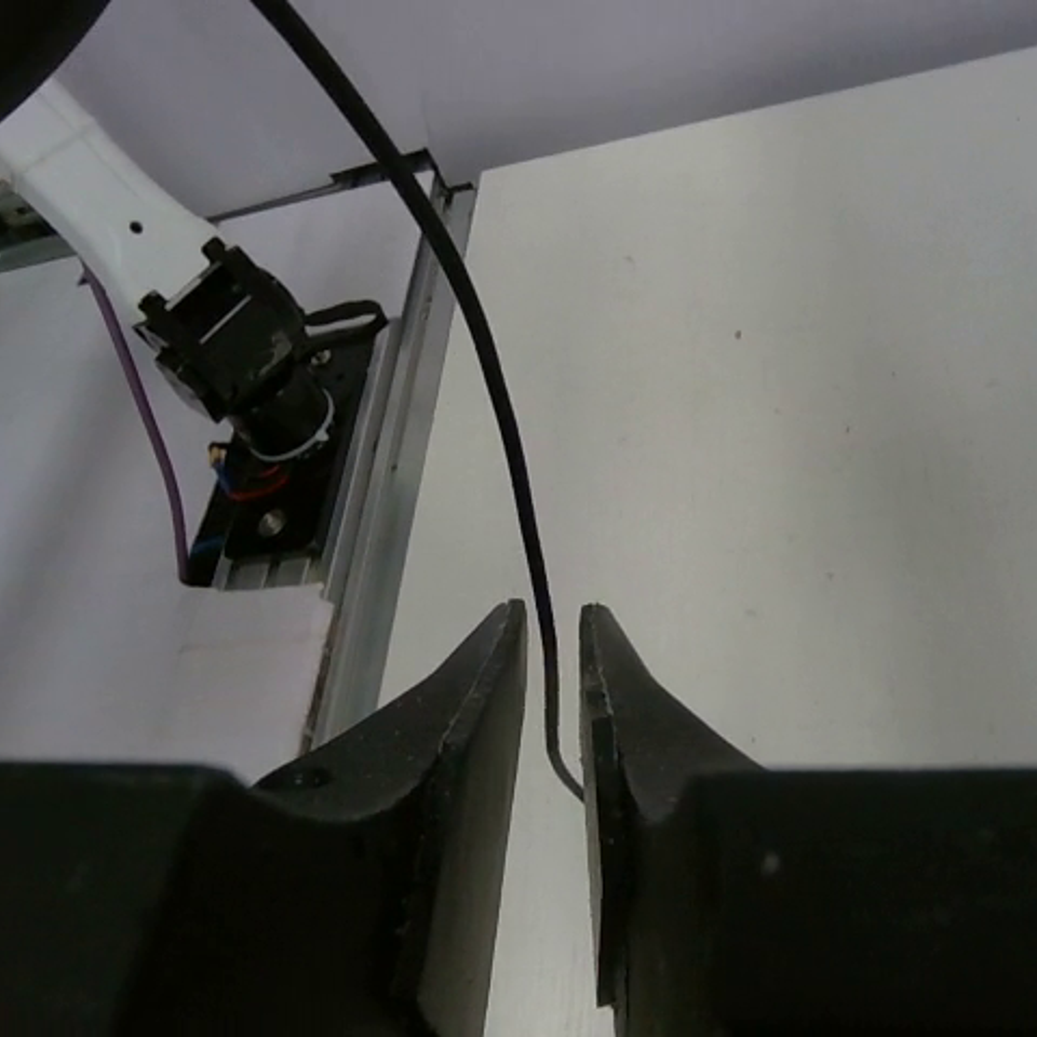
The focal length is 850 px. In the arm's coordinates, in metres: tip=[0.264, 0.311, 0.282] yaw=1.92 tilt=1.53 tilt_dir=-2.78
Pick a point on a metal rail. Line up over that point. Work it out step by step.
Metal rail: at (383, 495)
Spot straight below the gripper: (717, 934)
Offset right in the image ~ -0.199 m
Offset up in the image ~ 0.278 m
Image right, in the arm's axes = (cos(yaw), sin(yaw)) = (cos(1.92), sin(1.92)) = (-0.342, 0.940)
Image up, in the arm's axes = (-sin(yaw), cos(yaw)) = (-0.940, -0.342)
Move = offset right * image right + offset up * image up = -0.199 * (-0.342, 0.940) + 0.278 * (-0.940, -0.342) = (-0.193, -0.282) m
Target = tip + move = (0.264, 0.311) + (-0.193, -0.282) = (0.071, 0.029) m
Length of the move = sqrt((-0.193)**2 + (-0.282)**2) = 0.342 m
Lined up before moving (within 0.02 m)? 0.342 >= 0.02, so no
